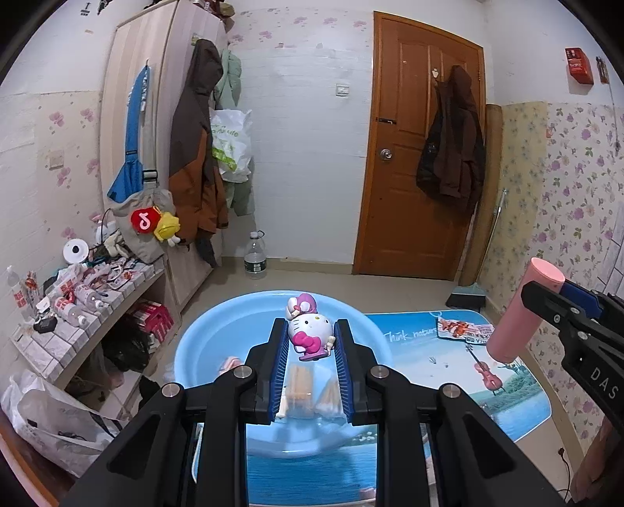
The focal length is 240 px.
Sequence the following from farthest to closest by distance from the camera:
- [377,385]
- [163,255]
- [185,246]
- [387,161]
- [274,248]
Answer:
[274,248]
[387,161]
[185,246]
[163,255]
[377,385]

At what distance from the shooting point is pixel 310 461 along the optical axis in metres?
0.21

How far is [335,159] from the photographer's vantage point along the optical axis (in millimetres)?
1480

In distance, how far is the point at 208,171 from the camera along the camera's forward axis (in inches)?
36.15

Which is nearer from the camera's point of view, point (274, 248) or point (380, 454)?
point (380, 454)

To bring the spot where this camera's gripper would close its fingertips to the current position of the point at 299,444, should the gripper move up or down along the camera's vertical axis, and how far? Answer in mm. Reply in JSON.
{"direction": "down", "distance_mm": 116}

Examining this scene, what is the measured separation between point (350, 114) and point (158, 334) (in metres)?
1.68

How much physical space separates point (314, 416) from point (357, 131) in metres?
1.57

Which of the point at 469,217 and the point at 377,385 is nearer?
the point at 377,385

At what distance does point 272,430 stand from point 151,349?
93.8 centimetres

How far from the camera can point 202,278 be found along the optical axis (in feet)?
4.67

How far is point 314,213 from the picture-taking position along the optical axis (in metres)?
1.66

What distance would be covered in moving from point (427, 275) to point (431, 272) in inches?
1.77

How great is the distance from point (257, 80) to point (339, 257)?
1.43 m

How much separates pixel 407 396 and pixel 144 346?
3.687 feet

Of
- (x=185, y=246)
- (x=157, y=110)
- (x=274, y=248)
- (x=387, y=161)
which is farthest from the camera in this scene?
(x=274, y=248)

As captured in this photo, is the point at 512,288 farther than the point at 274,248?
No

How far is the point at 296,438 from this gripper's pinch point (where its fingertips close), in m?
0.21

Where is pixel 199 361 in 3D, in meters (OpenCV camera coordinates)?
(-0.142, 0.124, 0.265)

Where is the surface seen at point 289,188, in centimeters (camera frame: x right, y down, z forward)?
(-14.9, -51.5, 157.7)

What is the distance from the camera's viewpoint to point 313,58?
1.15 metres

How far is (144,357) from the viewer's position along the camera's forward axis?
2.613 ft

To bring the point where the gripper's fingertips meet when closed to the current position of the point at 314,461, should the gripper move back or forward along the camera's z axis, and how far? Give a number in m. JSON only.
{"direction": "forward", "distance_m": 0.083}

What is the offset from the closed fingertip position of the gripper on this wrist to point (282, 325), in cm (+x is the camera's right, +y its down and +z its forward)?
(-1.4, -0.5, -1.6)

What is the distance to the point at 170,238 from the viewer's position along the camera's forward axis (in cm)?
84.8

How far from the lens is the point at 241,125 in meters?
1.00

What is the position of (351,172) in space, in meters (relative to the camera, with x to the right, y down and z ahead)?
(0.267, -0.617, 1.514)
